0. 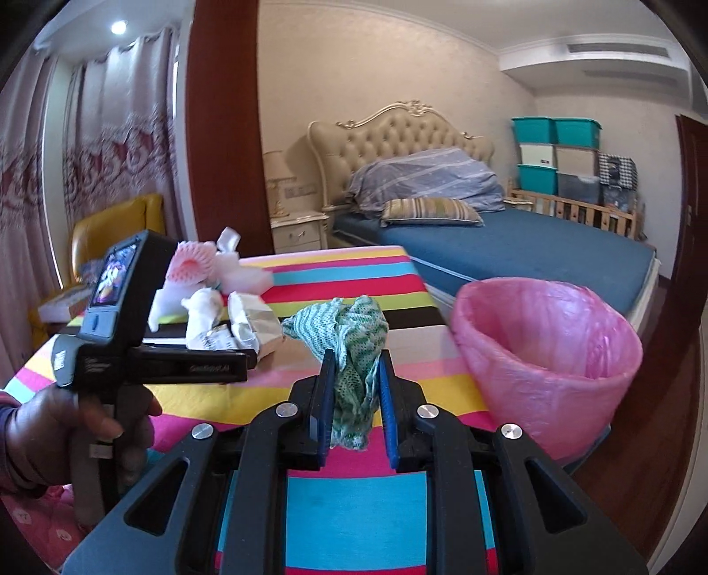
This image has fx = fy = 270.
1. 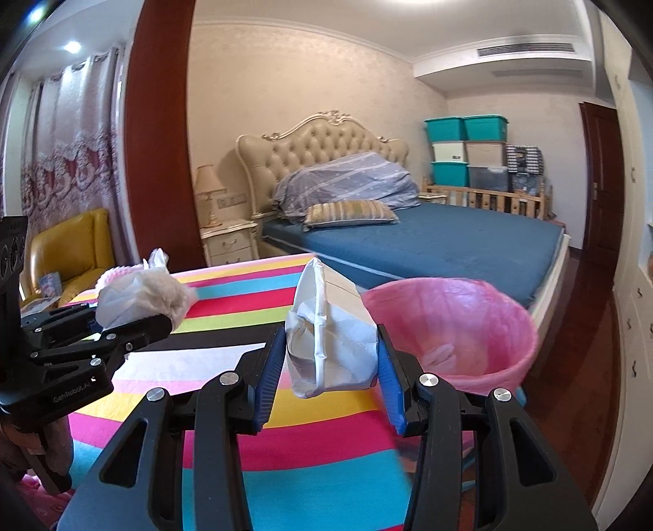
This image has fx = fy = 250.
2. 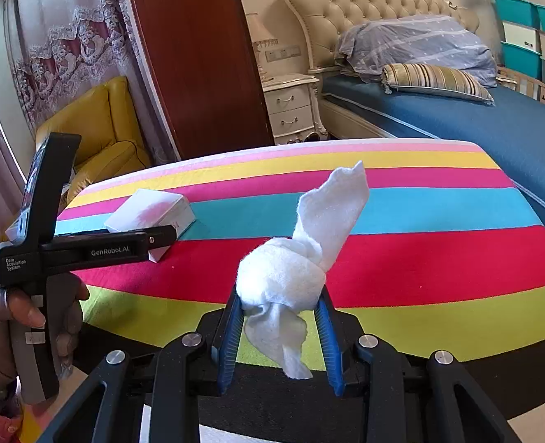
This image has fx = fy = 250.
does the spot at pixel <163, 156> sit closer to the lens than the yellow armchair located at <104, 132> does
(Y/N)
N
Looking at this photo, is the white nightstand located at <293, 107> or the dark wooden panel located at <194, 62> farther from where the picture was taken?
the white nightstand
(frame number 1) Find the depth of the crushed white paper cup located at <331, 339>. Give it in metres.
around 0.110 meters
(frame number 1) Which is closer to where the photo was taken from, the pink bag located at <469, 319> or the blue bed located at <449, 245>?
the pink bag
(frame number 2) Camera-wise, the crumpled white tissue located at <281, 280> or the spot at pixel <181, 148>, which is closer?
the crumpled white tissue located at <281, 280>
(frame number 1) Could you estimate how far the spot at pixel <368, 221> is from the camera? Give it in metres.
around 1.447 meters
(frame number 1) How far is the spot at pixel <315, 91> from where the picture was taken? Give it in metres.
around 2.127 meters
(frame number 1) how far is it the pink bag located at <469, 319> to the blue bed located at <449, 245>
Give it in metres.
around 0.736 meters
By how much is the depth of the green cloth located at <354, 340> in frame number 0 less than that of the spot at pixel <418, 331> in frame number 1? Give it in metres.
0.277 meters
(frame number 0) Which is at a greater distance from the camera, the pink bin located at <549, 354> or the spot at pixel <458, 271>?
the spot at pixel <458, 271>
